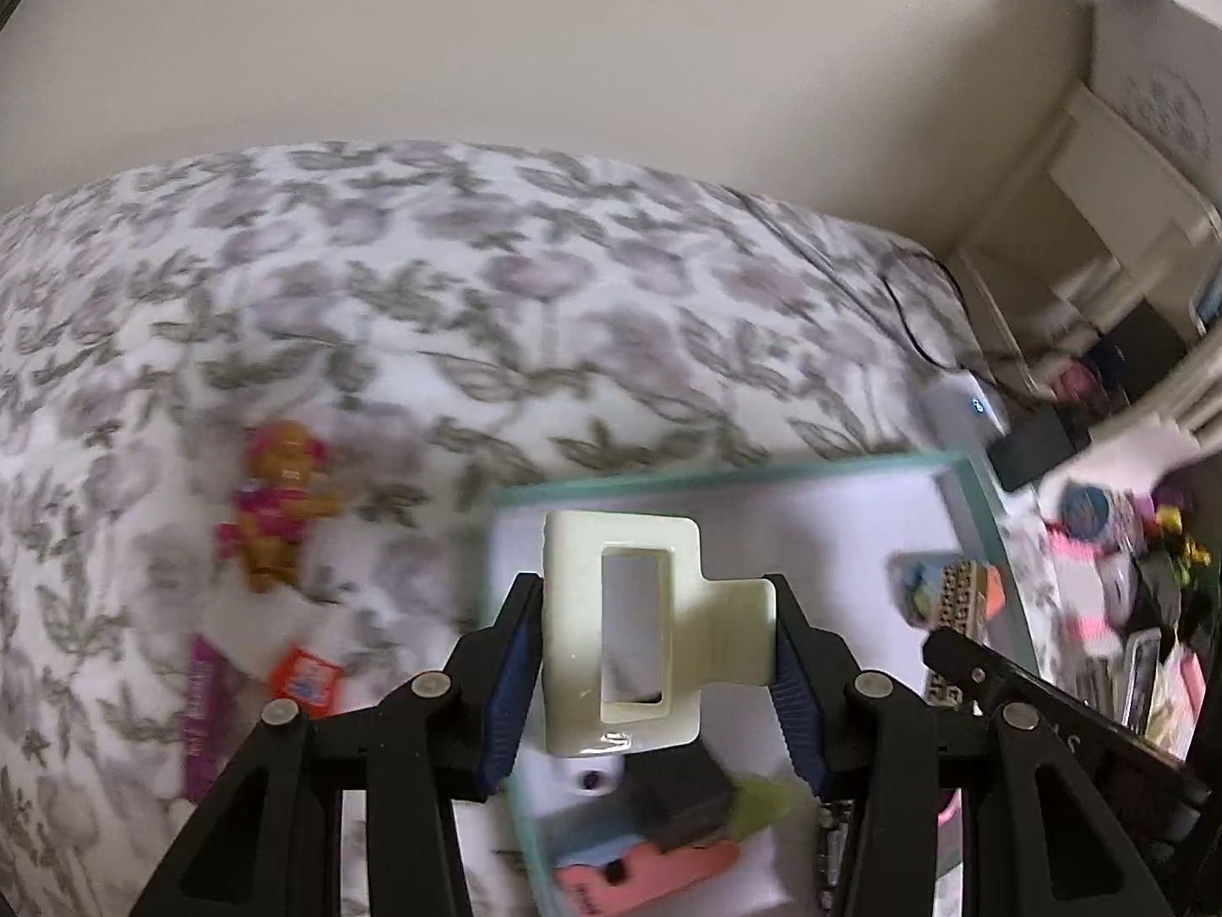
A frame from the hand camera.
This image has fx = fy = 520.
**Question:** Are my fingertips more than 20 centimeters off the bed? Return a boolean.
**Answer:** false

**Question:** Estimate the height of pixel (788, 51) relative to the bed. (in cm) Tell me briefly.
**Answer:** Its height is 13.4 centimeters.

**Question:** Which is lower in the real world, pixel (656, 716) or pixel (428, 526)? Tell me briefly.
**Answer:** Pixel (428, 526) is lower.

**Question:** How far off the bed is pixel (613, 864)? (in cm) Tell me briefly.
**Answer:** It's 2.3 centimeters up.

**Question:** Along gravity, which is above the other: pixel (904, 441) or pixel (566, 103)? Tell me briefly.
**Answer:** It's pixel (566, 103).

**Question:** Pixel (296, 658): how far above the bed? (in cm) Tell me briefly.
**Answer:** Its height is 1.8 centimeters.

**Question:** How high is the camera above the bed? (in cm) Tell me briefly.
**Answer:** The camera is at 22.8 centimeters.

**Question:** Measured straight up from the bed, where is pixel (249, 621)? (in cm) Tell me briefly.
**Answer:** It's 2.6 centimeters up.

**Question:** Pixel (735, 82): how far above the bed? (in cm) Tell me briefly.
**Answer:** Its height is 8.8 centimeters.

